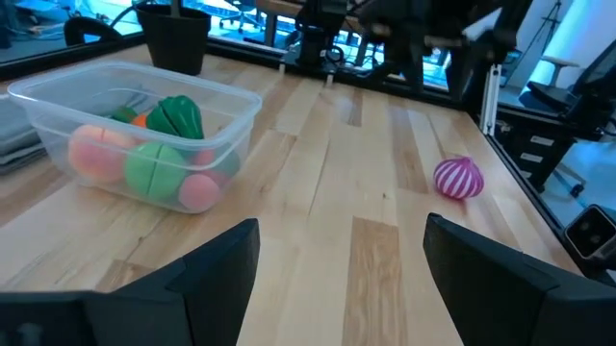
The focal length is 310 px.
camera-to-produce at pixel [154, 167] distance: 0.241 meters
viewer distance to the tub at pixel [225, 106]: 0.319 meters
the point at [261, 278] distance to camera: 0.238 meters
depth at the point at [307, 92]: 0.604 meters
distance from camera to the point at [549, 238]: 0.345 meters
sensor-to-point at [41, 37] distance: 3.037 meters
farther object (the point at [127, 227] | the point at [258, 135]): the point at [258, 135]
